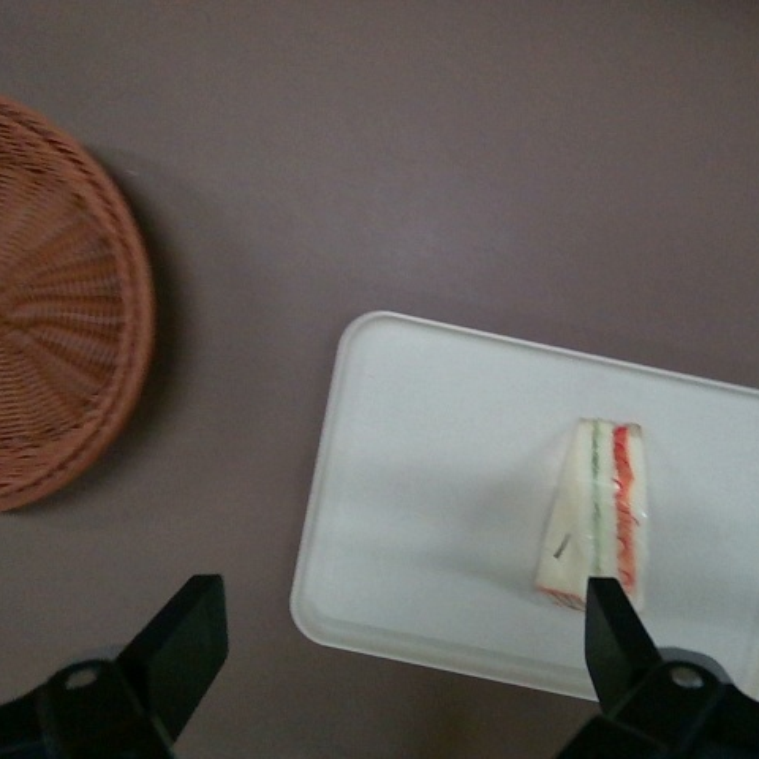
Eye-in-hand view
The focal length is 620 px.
**Question:** Does the hand's line of travel pass the tray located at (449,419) at a distance of 2 inches or less? Write 1 for yes and 0 for no.
**Answer:** 1

**Question:** How much more forward travel do the fingers need to be level with the tray, in inches?
**Answer:** 12.2

